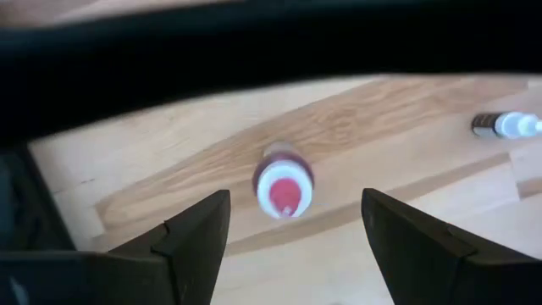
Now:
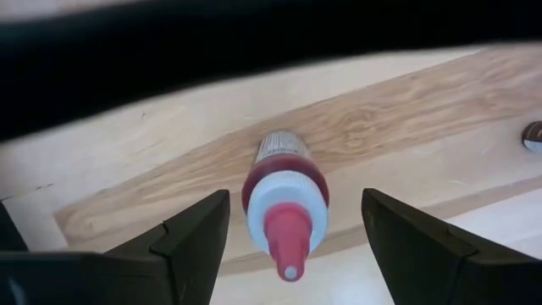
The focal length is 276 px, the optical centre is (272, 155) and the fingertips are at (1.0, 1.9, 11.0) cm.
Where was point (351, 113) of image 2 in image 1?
[335, 111]
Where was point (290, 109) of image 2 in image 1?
[288, 110]
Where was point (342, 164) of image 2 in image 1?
[331, 153]
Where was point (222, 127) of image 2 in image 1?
[234, 126]
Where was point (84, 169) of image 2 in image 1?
[121, 164]
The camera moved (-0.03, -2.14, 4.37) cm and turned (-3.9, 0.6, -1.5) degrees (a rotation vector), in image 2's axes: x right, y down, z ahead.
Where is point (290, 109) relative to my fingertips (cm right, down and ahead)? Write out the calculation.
In image 1: (288, 110)
Lens distortion: small
With the camera's turn undone = (288, 110) rotated by (3.9, -0.6, 1.5) degrees = (287, 91)
Shift in y = 91 - 109 = -18 px
Pixels from centre = 91 - 155 = -64 px
Depth = (focal length * move down - pixels from centre * move ahead) / shift = (276 * (-2.14) - (-64) * 4.37) / (-18) = (-590.64 - (-279.68)) / (-18) = -310.96 / (-18) = 17.3 cm
Right of the camera = (x - centre x) * depth / focal length = (290 - 272) * 17.3 / 276 = 1.1 cm
Down from the camera = (y - centre y) * depth / focal length = (109 - 155) * 17.3 / 276 = -2.9 cm
Offset = (right, down, depth) - fingertips = (1.1, -2.9, 17.3) - (1.0, 1.9, 11.0) = (0.1, -4.8, 6.3) cm
Is that point where the fingertips would close? no
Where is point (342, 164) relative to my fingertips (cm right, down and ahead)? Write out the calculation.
In image 1: (331, 153)
Lens distortion: small
With the camera's turn undone = (331, 153) rotated by (3.9, -0.6, 1.5) degrees = (328, 136)
Shift in y = 136 - 164 = -28 px
Pixels from centre = 136 - 155 = -19 px
Depth = (focal length * move down - pixels from centre * move ahead) / shift = (276 * (-2.14) - (-19) * 4.37) / (-28) = (-590.64 - (-83.03)) / (-28) = -507.61 / (-28) = 18.1 cm
Right of the camera = (x - centre x) * depth / focal length = (342 - 272) * 18.1 / 276 = 4.6 cm
Down from the camera = (y - centre y) * depth / focal length = (164 - 155) * 18.1 / 276 = 0.6 cm
Offset = (right, down, depth) - fingertips = (4.6, 0.6, 18.1) - (1.0, 1.9, 11.0) = (3.6, -1.3, 7.1) cm
Is that point where the fingertips would close? no
